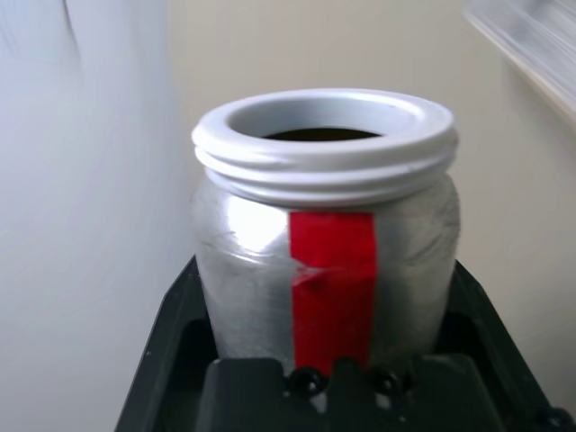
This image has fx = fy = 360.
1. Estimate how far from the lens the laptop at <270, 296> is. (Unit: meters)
No laptop in this image
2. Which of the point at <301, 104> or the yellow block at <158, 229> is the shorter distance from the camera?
Yellow block not found
